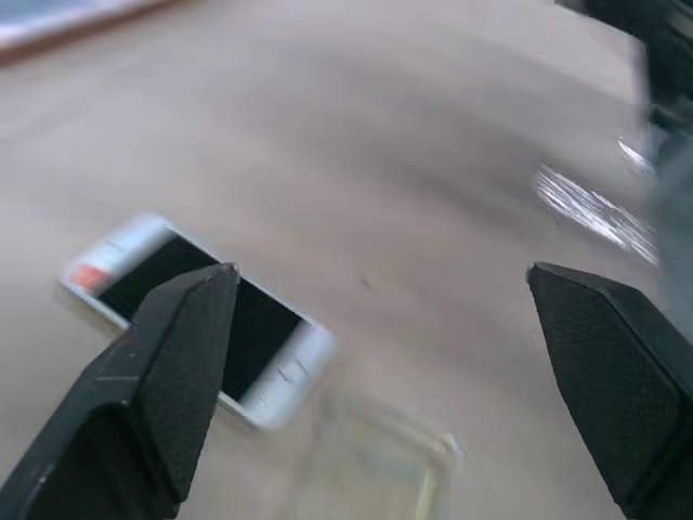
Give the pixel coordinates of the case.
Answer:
(380, 466)

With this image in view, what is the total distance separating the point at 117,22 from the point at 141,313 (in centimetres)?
31.0

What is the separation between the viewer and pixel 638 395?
0.06 metres

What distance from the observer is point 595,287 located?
7.5 centimetres

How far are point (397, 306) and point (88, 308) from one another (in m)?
0.14

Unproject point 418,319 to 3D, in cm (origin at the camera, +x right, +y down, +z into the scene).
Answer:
(3.4, 2.8, 20.3)

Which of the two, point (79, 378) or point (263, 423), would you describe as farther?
point (263, 423)

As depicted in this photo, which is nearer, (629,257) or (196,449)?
(196,449)

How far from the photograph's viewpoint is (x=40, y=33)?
0.833ft

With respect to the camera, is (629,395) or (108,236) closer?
(629,395)

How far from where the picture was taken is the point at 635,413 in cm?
6.5

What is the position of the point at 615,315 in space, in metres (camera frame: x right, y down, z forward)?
(0.043, 0.009, 0.068)

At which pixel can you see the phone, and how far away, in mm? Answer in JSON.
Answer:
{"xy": [276, 330], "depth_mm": 182}

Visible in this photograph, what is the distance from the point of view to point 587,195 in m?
0.31

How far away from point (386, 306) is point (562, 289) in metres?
0.12

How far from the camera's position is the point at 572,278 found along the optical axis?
83mm

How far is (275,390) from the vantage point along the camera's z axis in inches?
6.58

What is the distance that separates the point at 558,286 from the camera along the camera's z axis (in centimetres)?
8.8

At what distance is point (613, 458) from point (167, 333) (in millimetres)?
75
